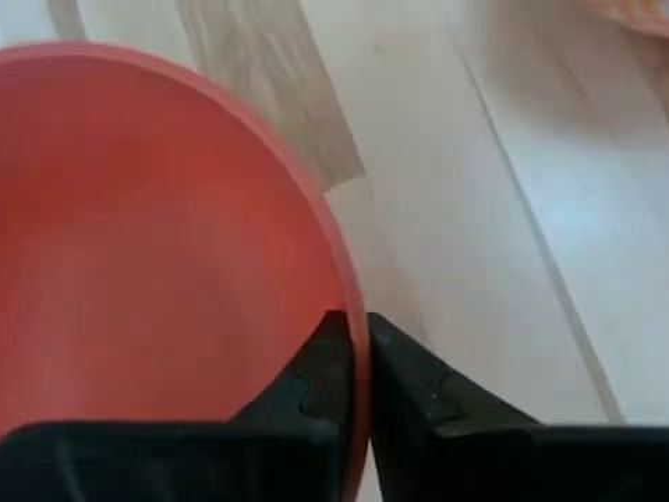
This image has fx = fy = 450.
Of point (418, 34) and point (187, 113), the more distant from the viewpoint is point (418, 34).
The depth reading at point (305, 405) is 6 cm.
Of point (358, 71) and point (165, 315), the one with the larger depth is point (358, 71).
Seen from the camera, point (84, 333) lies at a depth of 13 cm.
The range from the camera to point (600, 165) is 14 cm.
